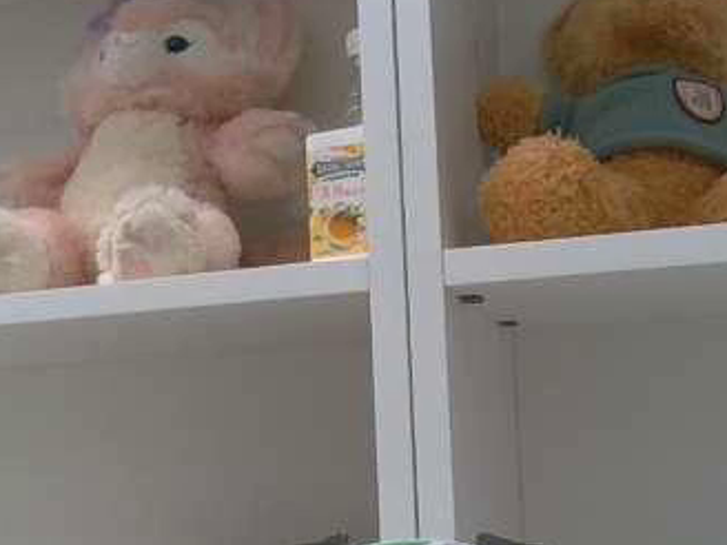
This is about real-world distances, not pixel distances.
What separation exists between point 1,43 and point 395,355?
597mm

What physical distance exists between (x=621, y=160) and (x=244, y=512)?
0.402 meters

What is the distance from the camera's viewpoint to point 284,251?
2.125 feet

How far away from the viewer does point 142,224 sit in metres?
0.509

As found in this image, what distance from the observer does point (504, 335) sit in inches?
24.06

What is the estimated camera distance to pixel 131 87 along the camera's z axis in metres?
0.638

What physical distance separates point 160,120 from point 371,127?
23.5 cm

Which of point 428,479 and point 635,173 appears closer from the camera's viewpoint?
point 428,479

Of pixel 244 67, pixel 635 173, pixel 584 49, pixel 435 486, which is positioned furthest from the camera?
pixel 244 67

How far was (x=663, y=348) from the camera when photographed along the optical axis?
0.621 m

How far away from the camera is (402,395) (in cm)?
42.6

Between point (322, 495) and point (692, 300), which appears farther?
point (322, 495)

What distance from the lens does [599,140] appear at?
0.529m

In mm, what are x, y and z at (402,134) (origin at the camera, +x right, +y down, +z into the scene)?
(20, -69, 449)

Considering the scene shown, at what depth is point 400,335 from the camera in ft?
1.418

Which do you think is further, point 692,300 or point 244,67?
point 244,67

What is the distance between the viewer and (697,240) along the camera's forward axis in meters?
0.398

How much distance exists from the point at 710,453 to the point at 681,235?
267 millimetres

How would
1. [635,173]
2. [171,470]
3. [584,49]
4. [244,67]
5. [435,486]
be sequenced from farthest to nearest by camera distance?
[171,470], [244,67], [584,49], [635,173], [435,486]

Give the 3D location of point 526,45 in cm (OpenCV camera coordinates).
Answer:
(12.5, -17.2, 68.4)

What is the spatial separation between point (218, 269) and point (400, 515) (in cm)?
19.8

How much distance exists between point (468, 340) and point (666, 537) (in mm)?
247

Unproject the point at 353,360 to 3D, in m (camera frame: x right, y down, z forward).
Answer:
(-0.008, 0.071, 0.690)
